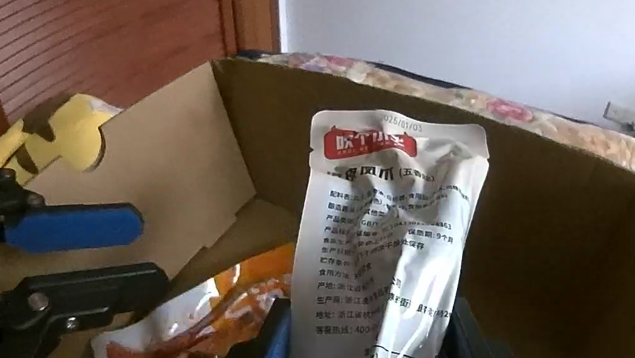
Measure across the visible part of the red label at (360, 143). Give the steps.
Physical size ≈ 3.7 cm
Edge pixels: (324, 143), (415, 143)
Size in the image = 415 - 324 = 91 px
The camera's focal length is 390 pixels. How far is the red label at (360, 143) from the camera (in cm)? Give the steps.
Distance from the camera = focal length * physical size / size in the image = 390 * 3.7 / 91 = 15.9 cm
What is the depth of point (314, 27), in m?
1.96
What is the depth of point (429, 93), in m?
1.06
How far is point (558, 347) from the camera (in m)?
0.22
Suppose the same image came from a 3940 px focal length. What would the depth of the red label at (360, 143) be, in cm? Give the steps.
Distance from the camera = focal length * physical size / size in the image = 3940 * 3.7 / 91 = 160.2 cm
